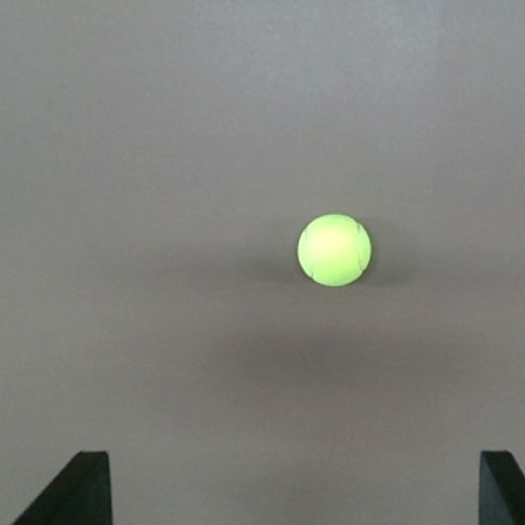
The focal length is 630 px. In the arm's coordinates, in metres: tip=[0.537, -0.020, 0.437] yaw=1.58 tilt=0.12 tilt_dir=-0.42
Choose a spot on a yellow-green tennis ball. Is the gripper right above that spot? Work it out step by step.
Yellow-green tennis ball: pixel (336, 241)
Where the gripper would land: (347, 202)
Gap right in the picture ≈ -0.008 m
Gap up in the picture ≈ -0.026 m
Picture right, in the arm's axes = (cos(yaw), sin(yaw)) = (cos(1.58), sin(1.58)) = (-0.009, 1.000)
Picture up, in the arm's axes = (-sin(yaw), cos(yaw)) = (-1.000, -0.009)
Move = gap right × picture right + gap up × picture up = -0.008 × (-0.009, 1.000) + (-0.026) × (-1.000, -0.009) = (0.026, -0.008) m
Goal = tip + move = (0.537, -0.020) + (0.026, -0.008) = (0.563, -0.028) m
Distance to move = √(0.026² + (-0.008)²) = 0.027 m
Lined up (within 0.02 m)? 0.027 ≥ 0.02, so no
